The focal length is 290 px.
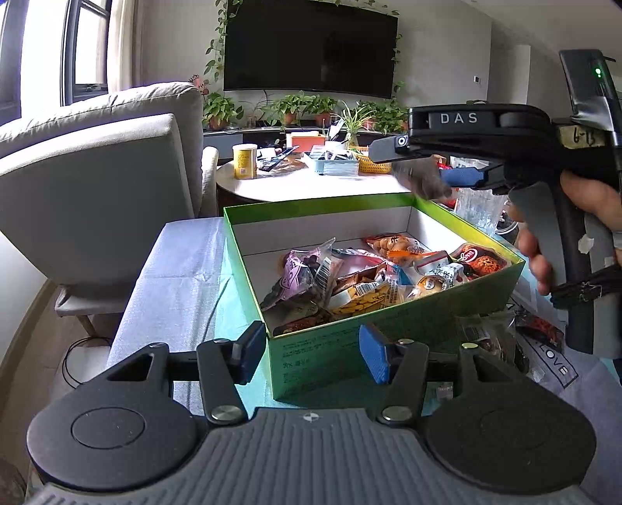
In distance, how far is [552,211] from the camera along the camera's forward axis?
0.387 ft

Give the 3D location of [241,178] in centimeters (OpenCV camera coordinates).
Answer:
(-24.0, -28.5, 96.9)

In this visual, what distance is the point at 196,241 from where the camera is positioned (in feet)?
1.263

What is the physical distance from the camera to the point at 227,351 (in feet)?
0.338

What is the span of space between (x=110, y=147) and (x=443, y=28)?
3.409 meters

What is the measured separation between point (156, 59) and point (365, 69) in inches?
74.39

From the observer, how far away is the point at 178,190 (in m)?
0.538

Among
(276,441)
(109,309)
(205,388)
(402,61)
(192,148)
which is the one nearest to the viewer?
(276,441)

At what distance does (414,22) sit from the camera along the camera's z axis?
206.9cm

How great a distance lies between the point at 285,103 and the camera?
2.201 m

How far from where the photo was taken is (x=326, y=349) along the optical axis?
181 mm

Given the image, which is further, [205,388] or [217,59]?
[217,59]

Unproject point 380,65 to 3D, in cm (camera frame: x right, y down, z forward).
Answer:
(66.9, -186.7, 227.6)

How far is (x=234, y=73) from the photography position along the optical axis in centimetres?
204.5

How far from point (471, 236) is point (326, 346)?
24.7 cm

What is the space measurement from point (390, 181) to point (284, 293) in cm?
87.8

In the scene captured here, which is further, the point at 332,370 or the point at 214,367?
the point at 332,370

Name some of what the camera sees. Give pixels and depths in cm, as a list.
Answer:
- green box (322,349): 18.0 cm
